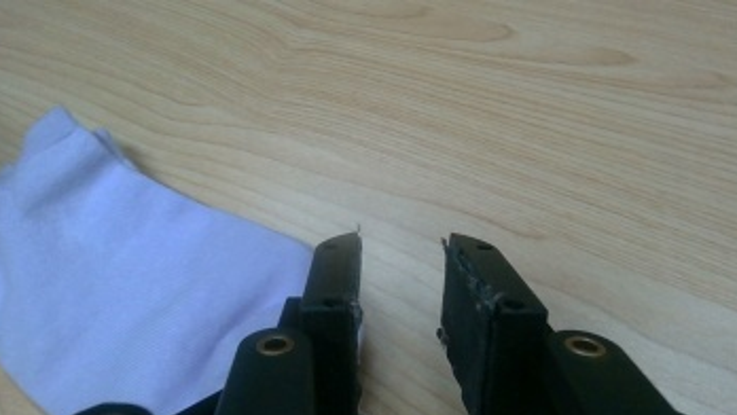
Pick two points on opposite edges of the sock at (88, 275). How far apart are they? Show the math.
Physical size ~ 8.4 cm
Endpoints: (24, 389), (144, 177)
Size in the image = sqrt((144 - 24)**2 + (389 - 177)**2) = 244 px
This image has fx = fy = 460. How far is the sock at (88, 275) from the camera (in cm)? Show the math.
Distance = focal length * physical size / size in the image = 460 * 8.4 / 244 = 15.8 cm
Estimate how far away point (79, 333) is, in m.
0.16
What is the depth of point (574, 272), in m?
0.15
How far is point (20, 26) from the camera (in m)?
0.26
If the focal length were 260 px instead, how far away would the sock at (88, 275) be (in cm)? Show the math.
Distance = focal length * physical size / size in the image = 260 * 8.4 / 244 = 9.0 cm
